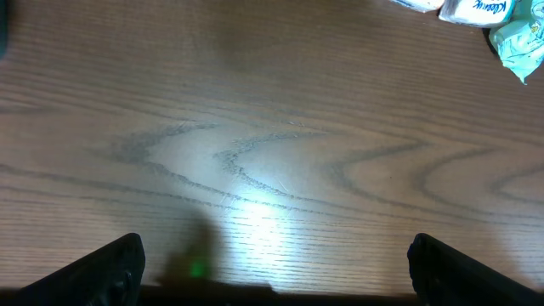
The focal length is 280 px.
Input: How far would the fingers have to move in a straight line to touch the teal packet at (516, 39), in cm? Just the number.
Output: 29.1
